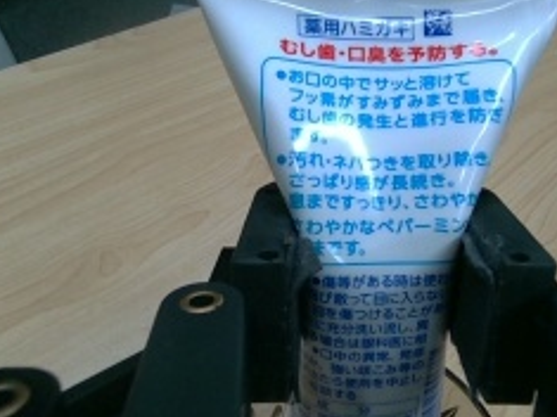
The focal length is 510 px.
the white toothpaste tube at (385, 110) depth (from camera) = 8.1 centimetres
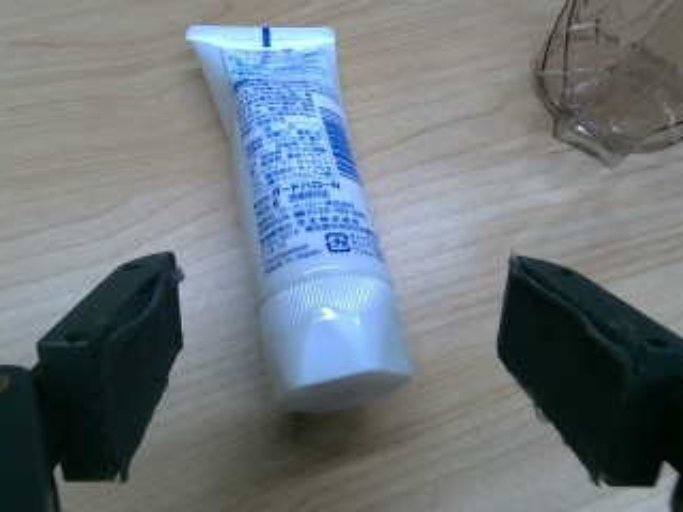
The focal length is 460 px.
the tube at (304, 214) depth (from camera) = 12.4 centimetres
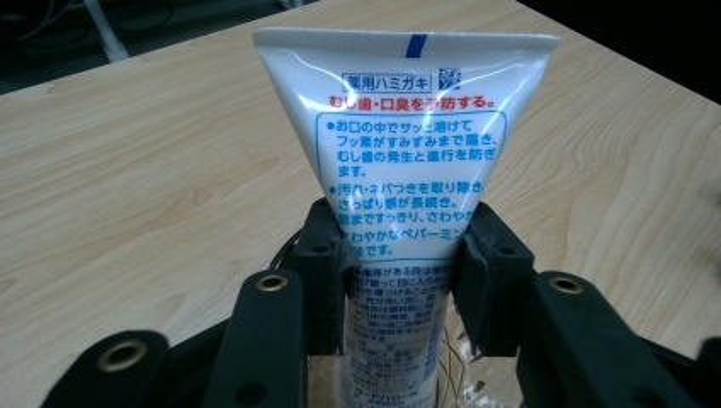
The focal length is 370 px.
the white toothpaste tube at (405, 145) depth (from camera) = 8.1 centimetres
